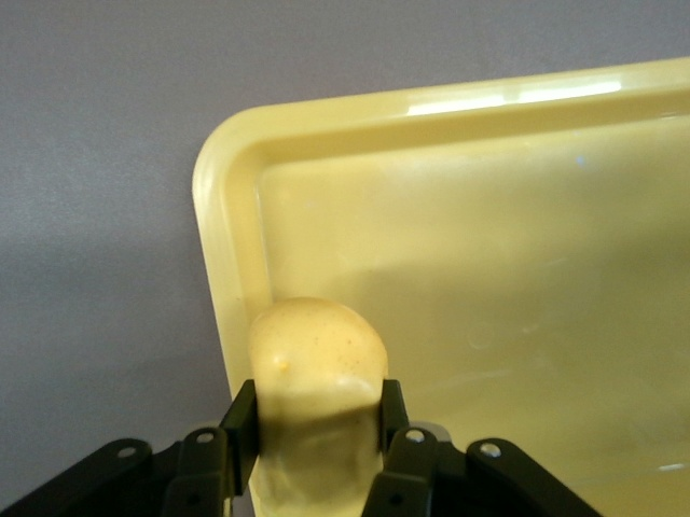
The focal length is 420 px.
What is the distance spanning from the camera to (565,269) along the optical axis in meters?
0.238

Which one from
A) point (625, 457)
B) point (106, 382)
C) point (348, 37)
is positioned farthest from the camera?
point (625, 457)

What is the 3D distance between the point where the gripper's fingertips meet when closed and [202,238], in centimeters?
10.2

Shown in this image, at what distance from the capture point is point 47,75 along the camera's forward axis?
20.7cm

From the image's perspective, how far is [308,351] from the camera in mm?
132

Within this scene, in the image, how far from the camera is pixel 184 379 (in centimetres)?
23.5

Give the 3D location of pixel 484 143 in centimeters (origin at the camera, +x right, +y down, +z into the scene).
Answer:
(7.4, -6.5, 22.5)

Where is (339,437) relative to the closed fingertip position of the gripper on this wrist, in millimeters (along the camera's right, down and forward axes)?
(7, -7, -32)

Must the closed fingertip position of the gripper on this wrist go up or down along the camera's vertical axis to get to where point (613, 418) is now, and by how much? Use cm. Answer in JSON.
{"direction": "down", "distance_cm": 3.3}

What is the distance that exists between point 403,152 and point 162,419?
203mm

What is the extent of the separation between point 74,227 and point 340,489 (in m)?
0.190

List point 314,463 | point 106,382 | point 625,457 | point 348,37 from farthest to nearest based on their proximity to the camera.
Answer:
point 625,457, point 106,382, point 348,37, point 314,463

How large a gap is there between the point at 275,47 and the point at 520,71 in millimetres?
129

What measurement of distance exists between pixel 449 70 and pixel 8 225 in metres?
0.246

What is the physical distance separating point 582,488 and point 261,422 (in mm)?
227

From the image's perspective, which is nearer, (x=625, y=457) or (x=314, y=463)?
(x=314, y=463)

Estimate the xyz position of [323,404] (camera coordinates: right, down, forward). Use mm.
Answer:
(-7, 44, 129)

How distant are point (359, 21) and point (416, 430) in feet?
0.638

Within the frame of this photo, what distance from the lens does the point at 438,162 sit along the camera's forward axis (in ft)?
0.737

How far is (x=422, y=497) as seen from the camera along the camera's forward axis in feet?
0.280

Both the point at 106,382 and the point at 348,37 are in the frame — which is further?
the point at 106,382

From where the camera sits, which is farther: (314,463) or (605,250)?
(605,250)

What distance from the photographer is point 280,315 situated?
14.4 centimetres

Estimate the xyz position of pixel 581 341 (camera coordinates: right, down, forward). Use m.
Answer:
(0.138, 0.047, 0.245)

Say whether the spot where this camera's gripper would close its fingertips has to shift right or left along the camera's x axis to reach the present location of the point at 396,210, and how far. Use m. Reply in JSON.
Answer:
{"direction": "right", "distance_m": 0.036}

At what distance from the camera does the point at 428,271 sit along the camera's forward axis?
0.233 m

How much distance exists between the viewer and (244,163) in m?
0.206
